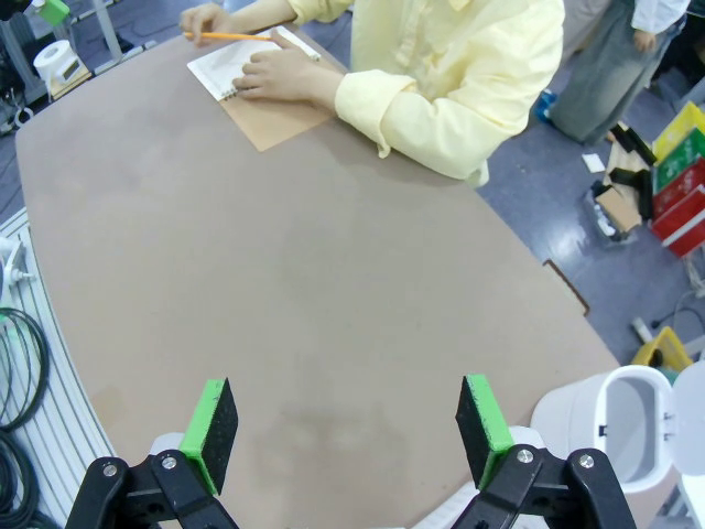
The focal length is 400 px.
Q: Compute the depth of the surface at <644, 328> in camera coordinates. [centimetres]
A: 147.3 cm.
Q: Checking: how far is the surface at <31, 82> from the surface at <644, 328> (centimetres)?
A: approx 339.0 cm
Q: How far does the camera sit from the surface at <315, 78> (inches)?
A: Maybe 21.9 in.
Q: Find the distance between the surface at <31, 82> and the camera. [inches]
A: The camera is 59.2 in from the surface at <31, 82>.
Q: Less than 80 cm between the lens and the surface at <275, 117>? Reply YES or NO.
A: YES
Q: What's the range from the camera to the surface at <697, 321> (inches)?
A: Estimated at 62.0 in.
